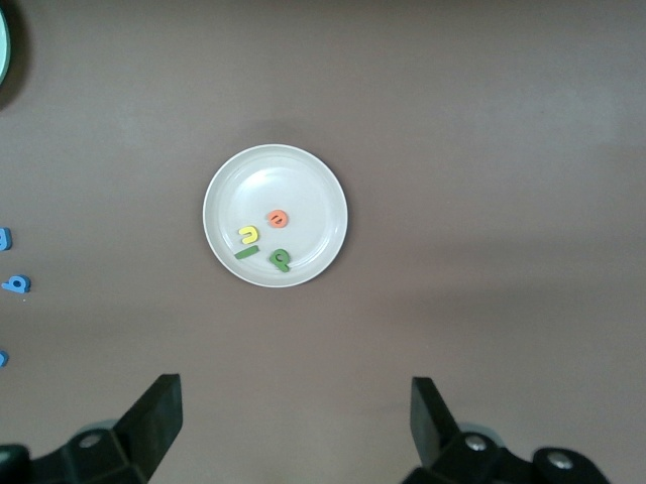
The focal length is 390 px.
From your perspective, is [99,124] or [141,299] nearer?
[99,124]

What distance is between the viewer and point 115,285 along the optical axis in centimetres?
58.2

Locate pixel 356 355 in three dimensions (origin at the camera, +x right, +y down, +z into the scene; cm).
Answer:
(4.8, 17.2, 59.9)

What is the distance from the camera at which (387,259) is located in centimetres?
57.3

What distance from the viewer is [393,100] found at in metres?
0.533

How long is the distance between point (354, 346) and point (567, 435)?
0.375 m

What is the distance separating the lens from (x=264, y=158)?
0.534m

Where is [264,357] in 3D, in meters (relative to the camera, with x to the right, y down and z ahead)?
(-0.093, 0.175, 0.601)

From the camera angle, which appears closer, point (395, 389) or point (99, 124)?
point (99, 124)

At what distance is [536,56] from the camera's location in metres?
0.523

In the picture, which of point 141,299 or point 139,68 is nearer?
point 139,68

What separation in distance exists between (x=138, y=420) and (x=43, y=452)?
2.346ft

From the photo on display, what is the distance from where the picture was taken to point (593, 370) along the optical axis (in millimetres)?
600

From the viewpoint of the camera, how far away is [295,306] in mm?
586

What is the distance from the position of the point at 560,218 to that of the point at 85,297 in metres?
0.714

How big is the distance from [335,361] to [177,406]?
475mm

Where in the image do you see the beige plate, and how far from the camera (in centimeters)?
[302, 187], 54.8 centimeters

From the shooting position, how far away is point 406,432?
24.36 inches
